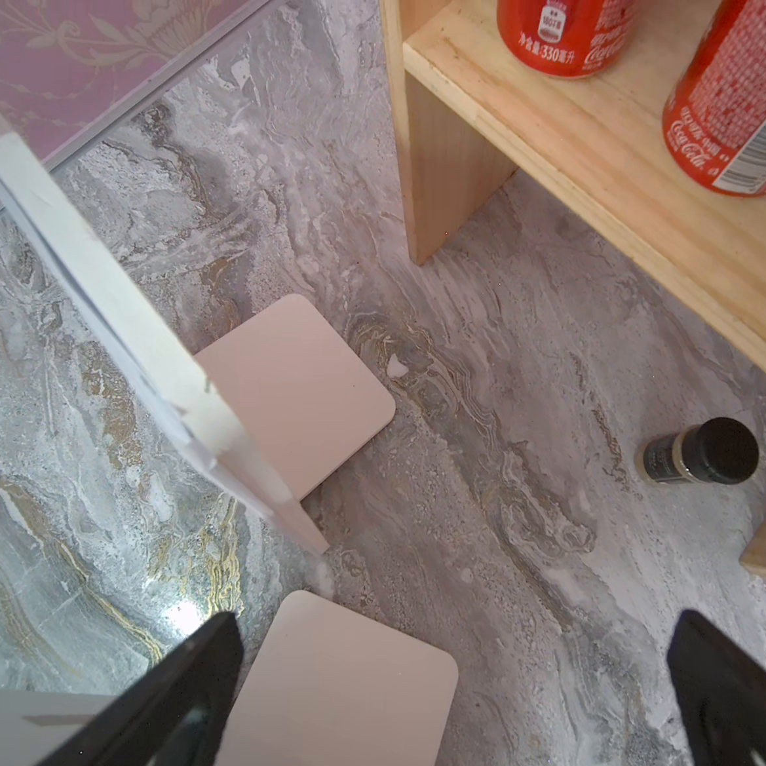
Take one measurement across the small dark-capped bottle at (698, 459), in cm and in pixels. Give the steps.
Actual span ≈ 3.9 cm
Endpoints: (698, 483), (699, 424)
Apparent span = √((699 − 698)² + (483 − 424)²) = 59 px
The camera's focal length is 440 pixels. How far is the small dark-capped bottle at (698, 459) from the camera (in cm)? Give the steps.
Distance from the camera = focal length × actual span ÷ apparent span = 440 × 3.9 ÷ 59 = 29.1 cm
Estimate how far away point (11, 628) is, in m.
0.342
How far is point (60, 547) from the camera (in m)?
0.357
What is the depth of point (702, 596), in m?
0.366
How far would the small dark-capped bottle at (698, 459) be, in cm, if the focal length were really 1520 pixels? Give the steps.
Distance from the camera = focal length × actual span ÷ apparent span = 1520 × 3.9 ÷ 59 = 100.5 cm
